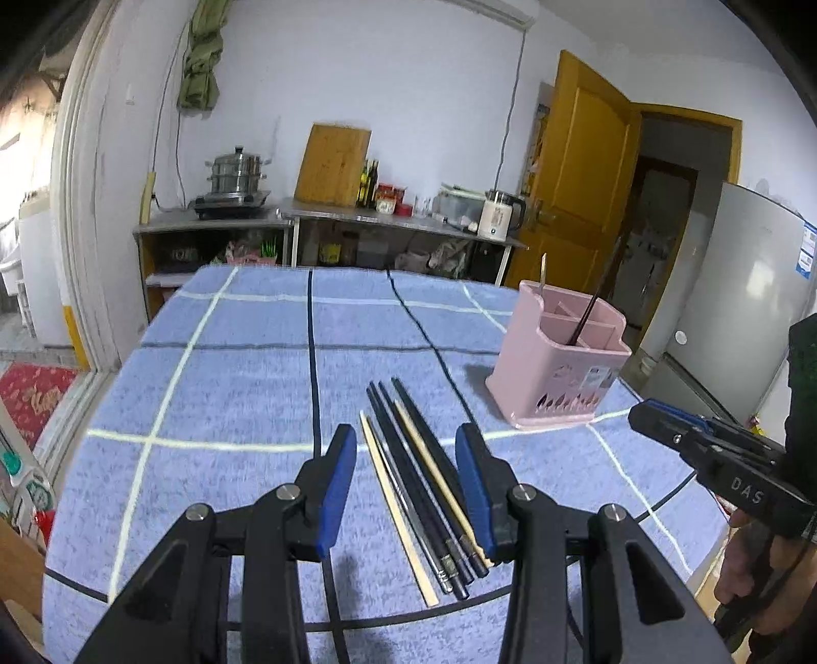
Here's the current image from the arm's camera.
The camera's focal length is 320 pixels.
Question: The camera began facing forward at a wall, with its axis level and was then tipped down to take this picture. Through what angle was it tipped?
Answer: 28 degrees

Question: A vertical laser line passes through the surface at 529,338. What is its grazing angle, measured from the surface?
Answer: 3 degrees

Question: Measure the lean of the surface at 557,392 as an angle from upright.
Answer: 3 degrees

